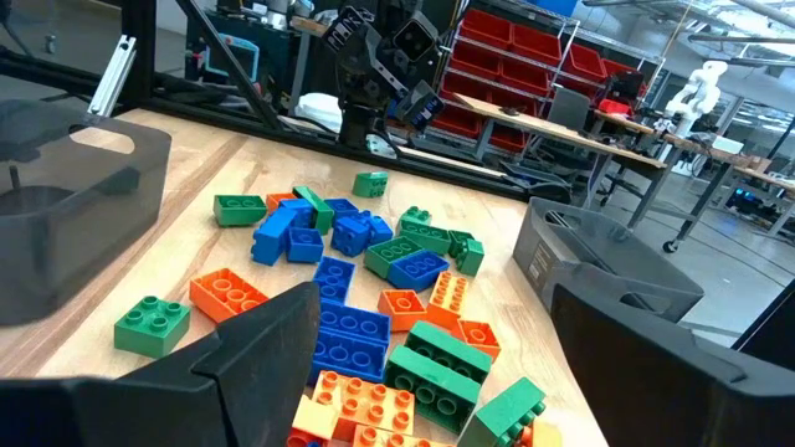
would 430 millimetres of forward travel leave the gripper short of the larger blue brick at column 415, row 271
No.
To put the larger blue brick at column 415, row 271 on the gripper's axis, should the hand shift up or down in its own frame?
Down.
